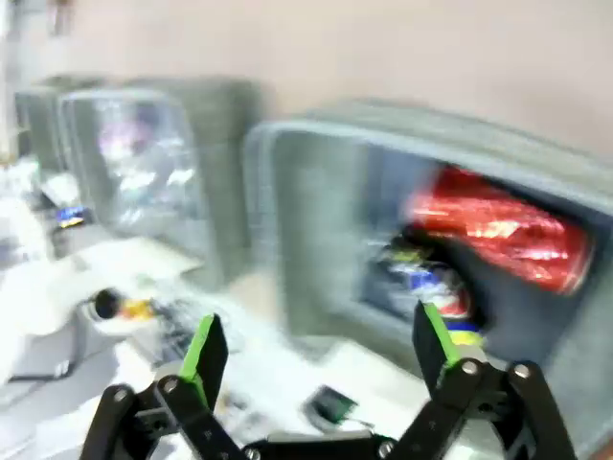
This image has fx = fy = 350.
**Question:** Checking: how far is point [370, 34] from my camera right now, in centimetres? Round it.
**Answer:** ~25 cm

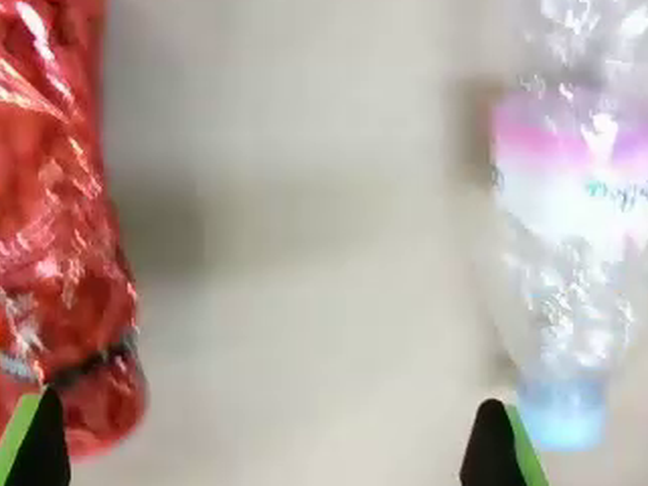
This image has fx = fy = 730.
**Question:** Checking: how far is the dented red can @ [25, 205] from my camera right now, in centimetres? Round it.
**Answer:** ~15 cm

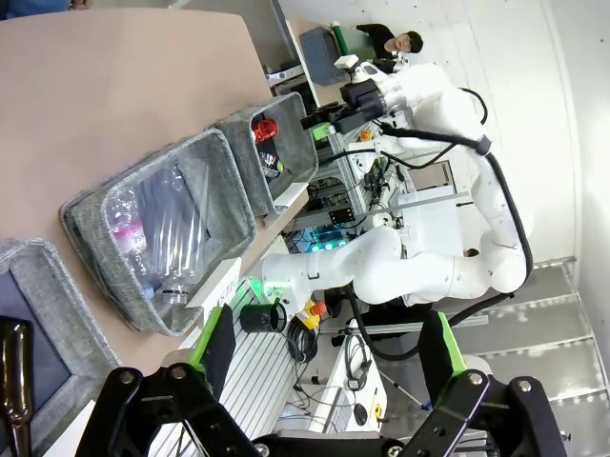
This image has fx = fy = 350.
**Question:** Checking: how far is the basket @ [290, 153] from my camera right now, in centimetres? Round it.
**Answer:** ~93 cm

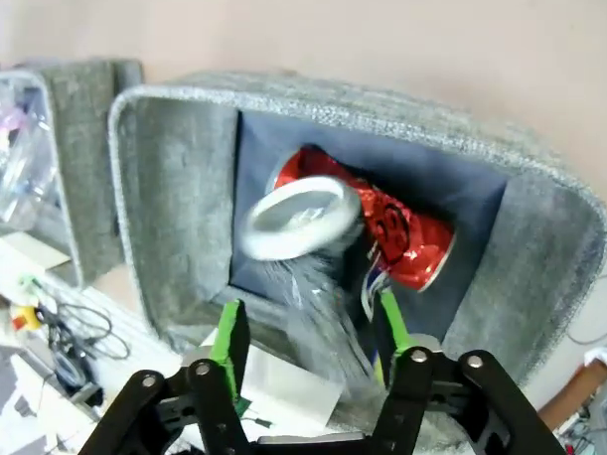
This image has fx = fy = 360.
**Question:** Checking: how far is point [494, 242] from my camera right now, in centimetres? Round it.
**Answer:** ~24 cm

